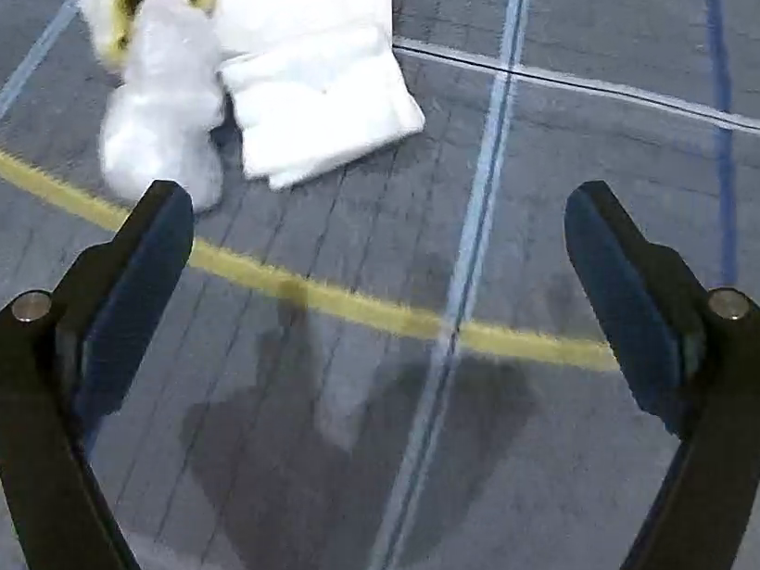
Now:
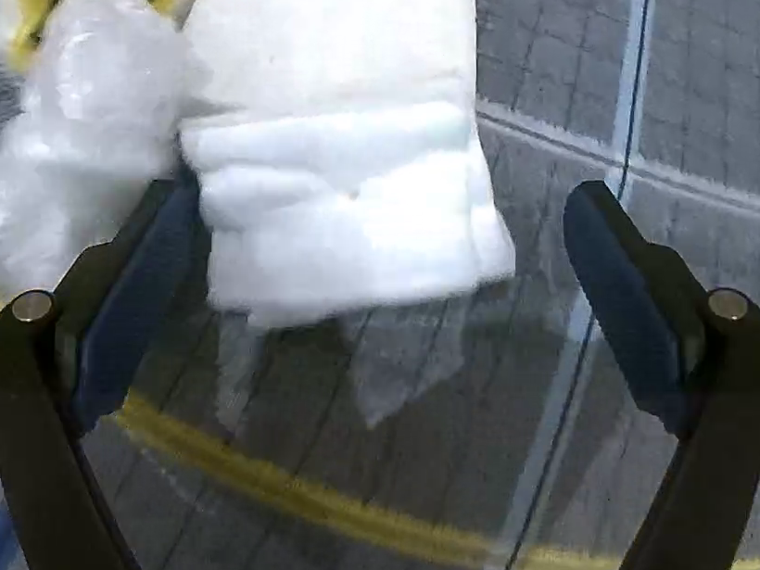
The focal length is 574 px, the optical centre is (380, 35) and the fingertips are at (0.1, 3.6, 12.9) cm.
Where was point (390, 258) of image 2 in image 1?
[347, 127]
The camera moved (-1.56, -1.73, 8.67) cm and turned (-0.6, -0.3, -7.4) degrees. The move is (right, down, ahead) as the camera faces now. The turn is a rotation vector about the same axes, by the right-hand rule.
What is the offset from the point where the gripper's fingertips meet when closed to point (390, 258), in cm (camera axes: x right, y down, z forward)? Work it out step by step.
In image 1: (347, 127)
Lens distortion: too large to triangulate
Depth ≈ 10.8 cm
Right of the camera ≈ 0.2 cm
Down from the camera ≈ 4.4 cm
Offset = (right, down, depth) − fingertips = (0.2, 4.4, 10.8) − (0.1, 3.6, 12.9) = (0.1, 0.8, -2.1) cm
Between the fingers? yes
